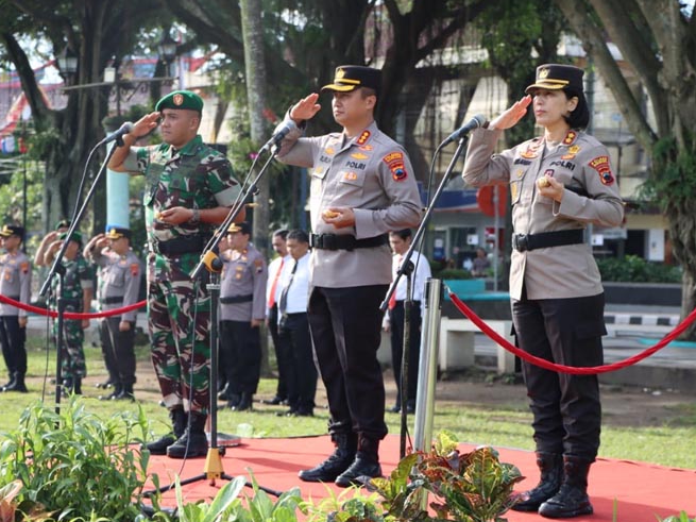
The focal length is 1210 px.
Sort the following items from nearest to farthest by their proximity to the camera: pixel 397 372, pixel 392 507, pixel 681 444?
pixel 392 507 → pixel 681 444 → pixel 397 372

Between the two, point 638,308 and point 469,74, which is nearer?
point 469,74

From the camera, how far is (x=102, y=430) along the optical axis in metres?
4.82

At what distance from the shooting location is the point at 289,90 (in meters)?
17.5

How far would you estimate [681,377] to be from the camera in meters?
13.2

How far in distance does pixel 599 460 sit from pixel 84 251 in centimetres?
869

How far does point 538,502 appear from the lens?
5.45m

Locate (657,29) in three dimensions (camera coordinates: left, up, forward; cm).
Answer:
(-385, 289, 1504)

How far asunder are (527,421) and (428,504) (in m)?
6.43

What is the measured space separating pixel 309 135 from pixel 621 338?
7065 mm

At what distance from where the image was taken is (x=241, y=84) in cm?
1977

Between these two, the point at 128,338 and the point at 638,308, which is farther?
the point at 638,308

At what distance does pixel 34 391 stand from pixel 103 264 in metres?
1.55

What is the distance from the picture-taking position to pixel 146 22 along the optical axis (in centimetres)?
2259

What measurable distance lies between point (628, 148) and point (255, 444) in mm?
32753

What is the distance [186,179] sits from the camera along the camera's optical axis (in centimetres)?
659

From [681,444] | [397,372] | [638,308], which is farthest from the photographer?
[638,308]

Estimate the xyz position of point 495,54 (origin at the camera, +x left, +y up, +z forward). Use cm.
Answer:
(-238, 332, 1944)

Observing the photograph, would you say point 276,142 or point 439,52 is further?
point 439,52

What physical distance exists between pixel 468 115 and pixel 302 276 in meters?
12.0

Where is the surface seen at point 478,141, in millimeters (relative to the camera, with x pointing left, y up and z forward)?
(-599, 545, 5528)

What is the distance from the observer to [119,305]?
12659 millimetres

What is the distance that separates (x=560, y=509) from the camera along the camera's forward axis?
207 inches
